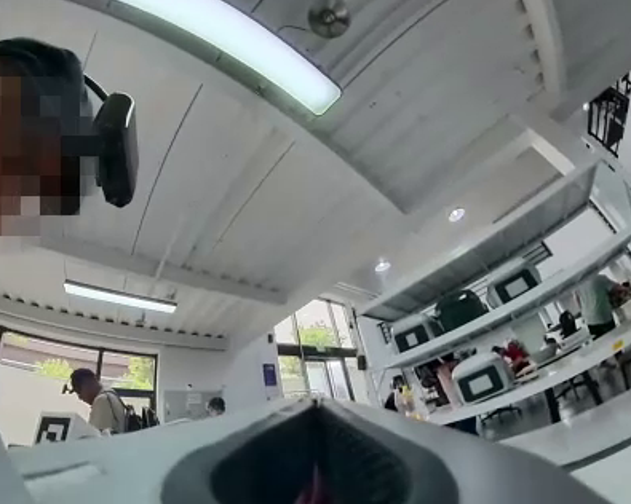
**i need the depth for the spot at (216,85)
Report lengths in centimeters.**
122.9 centimeters

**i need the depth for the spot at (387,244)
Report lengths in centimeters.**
258.8 centimeters

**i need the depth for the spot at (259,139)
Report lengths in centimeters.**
178.3 centimeters

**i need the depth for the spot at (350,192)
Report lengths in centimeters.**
236.0 centimeters

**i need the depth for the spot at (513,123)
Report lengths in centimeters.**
181.3 centimeters

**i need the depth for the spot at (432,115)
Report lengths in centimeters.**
184.3 centimeters

